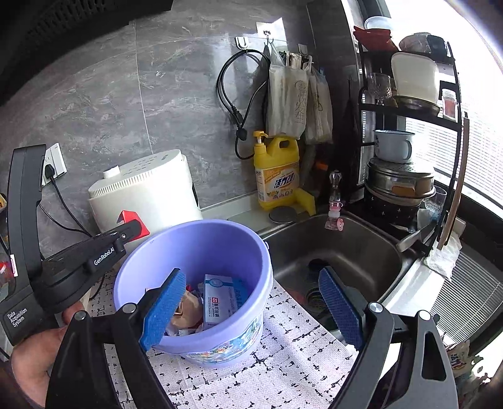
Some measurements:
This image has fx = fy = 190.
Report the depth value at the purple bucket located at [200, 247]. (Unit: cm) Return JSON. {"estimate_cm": 29.7}
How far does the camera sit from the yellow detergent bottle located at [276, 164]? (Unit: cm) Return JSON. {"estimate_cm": 53.1}
